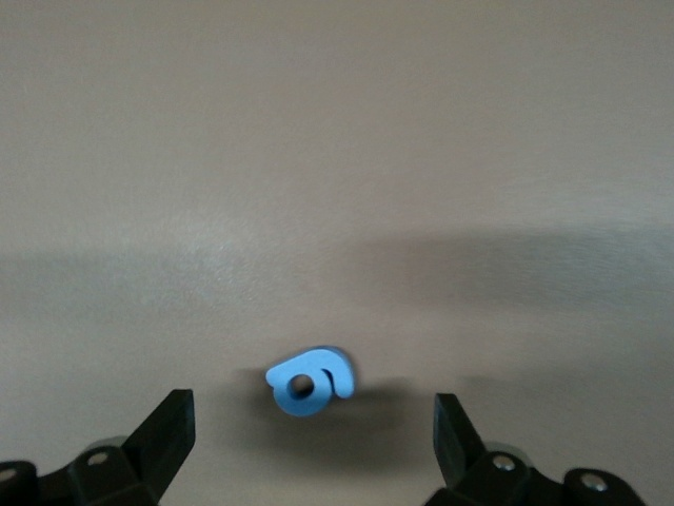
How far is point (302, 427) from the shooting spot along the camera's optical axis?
173 millimetres

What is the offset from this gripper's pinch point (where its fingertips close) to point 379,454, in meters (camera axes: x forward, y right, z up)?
(0.006, 0.027, -0.020)

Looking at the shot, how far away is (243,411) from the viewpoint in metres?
0.176

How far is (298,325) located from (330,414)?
0.131 feet

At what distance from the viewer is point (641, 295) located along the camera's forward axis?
0.159 meters

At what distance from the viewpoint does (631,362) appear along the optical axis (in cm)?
16.0

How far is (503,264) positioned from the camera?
165mm

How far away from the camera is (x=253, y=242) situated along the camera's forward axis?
176mm

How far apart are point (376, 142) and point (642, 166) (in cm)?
10.6

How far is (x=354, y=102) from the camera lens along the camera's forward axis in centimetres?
17.2

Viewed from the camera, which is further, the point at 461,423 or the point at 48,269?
the point at 48,269

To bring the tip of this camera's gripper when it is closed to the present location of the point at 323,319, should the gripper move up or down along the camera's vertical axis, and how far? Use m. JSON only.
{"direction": "up", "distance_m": 0.036}

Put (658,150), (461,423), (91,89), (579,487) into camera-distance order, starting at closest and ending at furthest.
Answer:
(579,487) → (461,423) → (658,150) → (91,89)

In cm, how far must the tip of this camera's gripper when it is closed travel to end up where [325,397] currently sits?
0.7

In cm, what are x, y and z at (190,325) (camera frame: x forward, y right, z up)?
(17.9, -6.6, -3.0)

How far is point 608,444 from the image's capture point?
0.160m

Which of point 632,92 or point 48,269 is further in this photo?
point 48,269

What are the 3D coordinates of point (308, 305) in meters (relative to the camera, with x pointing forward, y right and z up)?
(0.173, -0.014, -0.020)

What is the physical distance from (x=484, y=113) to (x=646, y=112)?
0.062 meters

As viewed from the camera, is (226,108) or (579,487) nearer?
(579,487)

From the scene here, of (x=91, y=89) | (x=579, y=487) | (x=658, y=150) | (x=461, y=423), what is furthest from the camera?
(x=91, y=89)

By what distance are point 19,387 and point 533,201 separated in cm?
24.2

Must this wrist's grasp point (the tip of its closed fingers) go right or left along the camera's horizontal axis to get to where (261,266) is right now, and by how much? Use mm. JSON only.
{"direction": "left", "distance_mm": 23}

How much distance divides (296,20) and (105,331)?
16.1cm

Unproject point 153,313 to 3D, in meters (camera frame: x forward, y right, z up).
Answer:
(0.181, -0.083, -0.025)

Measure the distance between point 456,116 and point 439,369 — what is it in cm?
10.4

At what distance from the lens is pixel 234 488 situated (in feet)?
0.579
